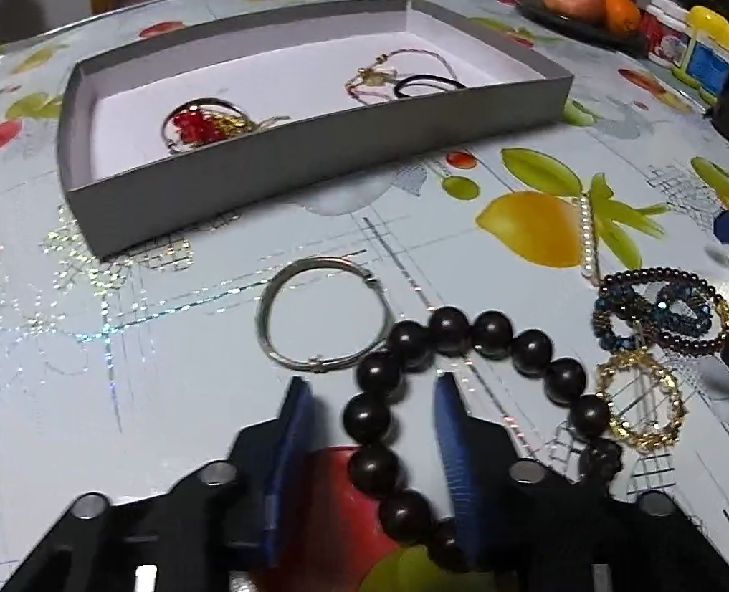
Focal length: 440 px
[INFO] range delta the surface at 544,1 minus the surface at 90,74: 179 millimetres
[INFO] which farther the surface at 634,180 or the fruit-print tablecloth located at 17,310: The surface at 634,180
[INFO] measured depth of the pearl hairpin: 189 millimetres
[INFO] grey tray position in the image: 303,152
